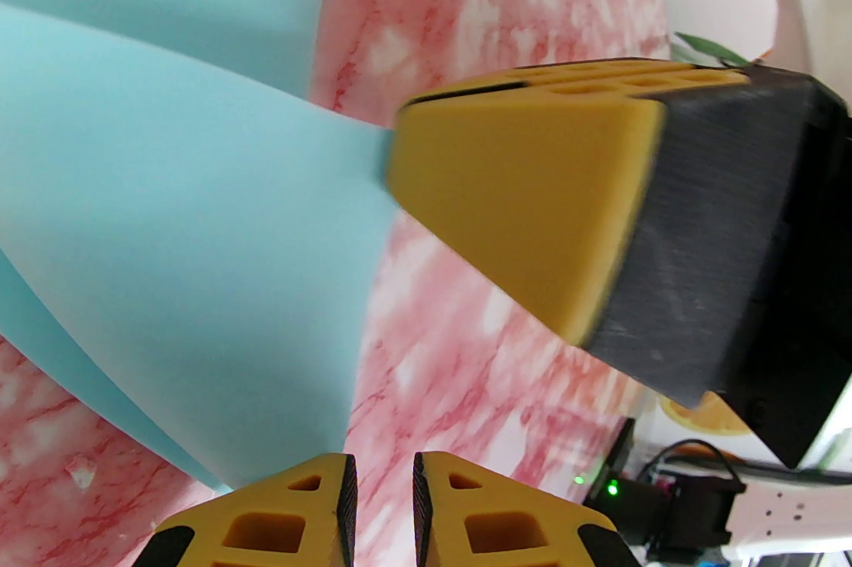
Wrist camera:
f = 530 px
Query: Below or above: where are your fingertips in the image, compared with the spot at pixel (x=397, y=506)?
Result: above
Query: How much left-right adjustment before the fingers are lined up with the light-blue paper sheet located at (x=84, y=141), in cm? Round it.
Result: 4 to the left
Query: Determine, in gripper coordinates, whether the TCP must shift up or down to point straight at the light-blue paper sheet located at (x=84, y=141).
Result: up
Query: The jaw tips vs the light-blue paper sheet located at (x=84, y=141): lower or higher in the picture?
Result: lower
